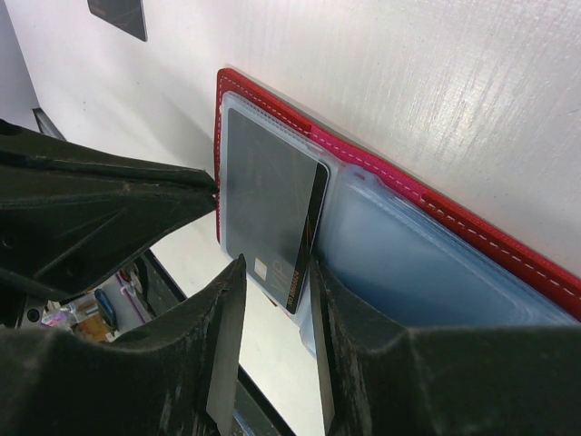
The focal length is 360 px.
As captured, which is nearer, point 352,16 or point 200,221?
point 352,16

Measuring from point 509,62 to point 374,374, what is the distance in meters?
0.072

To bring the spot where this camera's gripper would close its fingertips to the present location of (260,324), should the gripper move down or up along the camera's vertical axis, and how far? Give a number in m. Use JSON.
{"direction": "down", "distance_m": 0.046}

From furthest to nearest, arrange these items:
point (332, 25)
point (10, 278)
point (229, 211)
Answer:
point (229, 211) > point (10, 278) > point (332, 25)

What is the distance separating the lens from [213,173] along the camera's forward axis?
0.641 ft

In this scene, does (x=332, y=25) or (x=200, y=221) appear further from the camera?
(x=200, y=221)

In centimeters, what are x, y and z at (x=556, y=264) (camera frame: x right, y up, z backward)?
(6.3, -1.1, -8.4)

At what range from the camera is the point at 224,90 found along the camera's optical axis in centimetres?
15.4

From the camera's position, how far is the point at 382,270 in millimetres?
115

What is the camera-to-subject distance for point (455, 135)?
90 millimetres

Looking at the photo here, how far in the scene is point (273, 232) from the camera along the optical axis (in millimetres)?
157

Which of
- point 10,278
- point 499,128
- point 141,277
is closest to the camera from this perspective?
point 499,128

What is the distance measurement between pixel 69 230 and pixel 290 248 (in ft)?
0.307

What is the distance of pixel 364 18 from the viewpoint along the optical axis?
3.82 inches

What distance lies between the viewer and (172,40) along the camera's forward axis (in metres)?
0.176

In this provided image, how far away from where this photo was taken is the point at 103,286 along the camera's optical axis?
74.8 cm

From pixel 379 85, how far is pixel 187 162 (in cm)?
14.4

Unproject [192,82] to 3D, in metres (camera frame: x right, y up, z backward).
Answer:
(-0.050, 0.069, -0.177)

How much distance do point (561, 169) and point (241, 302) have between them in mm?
106

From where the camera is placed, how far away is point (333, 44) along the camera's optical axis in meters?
0.108

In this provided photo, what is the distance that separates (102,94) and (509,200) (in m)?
0.308

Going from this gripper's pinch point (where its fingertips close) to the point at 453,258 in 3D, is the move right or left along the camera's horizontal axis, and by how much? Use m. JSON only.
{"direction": "right", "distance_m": 0.049}

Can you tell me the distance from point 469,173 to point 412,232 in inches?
0.86

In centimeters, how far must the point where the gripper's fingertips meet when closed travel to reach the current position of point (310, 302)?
2.4

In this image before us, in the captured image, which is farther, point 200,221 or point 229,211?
point 200,221

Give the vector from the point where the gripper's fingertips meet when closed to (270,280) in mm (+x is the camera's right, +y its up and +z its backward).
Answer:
(-5, -10, -27)

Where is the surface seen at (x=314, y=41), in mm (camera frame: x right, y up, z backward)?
(7, 57, -112)
